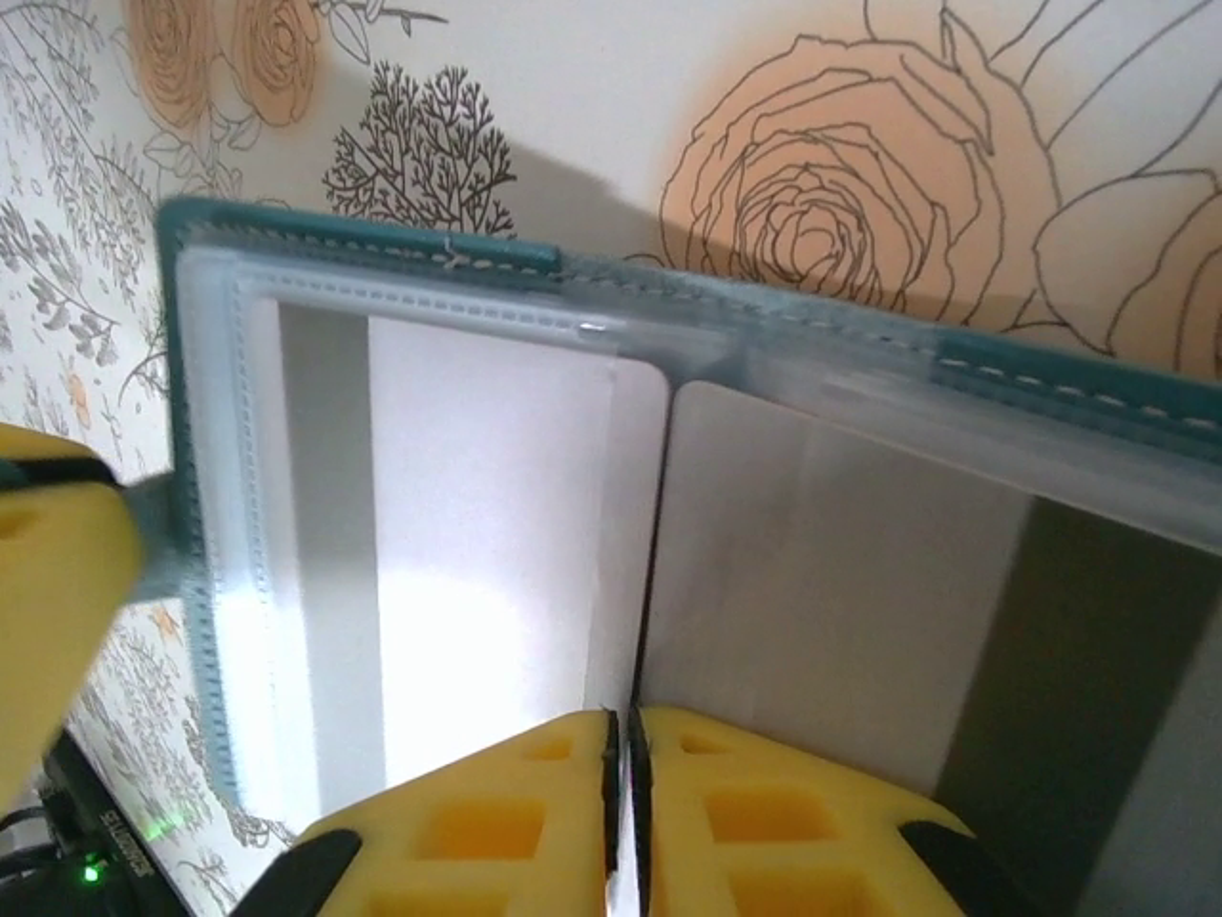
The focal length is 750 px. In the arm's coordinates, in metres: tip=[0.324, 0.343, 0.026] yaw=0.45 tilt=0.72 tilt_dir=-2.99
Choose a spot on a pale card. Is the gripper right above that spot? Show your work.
Pale card: pixel (501, 556)
Spot straight below the gripper: (680, 701)
Offset right in the picture ≈ -0.013 m
Offset up in the picture ≈ 0.024 m
Picture right, in the arm's axes = (cos(yaw), sin(yaw)) = (cos(0.45), sin(0.45)) = (0.900, 0.435)
Picture up, in the arm's axes = (-sin(yaw), cos(yaw)) = (-0.435, 0.900)
Move = offset right * picture right + offset up * picture up = -0.013 * (0.900, 0.435) + 0.024 * (-0.435, 0.900) = (-0.022, 0.016) m
New position = tip + move = (0.324, 0.343) + (-0.022, 0.016) = (0.302, 0.359) m
Distance to move = sqrt((-0.022)^2 + 0.016^2) = 0.027 m
Lined up (within 0.02 m)? 0.027 >= 0.02, so no
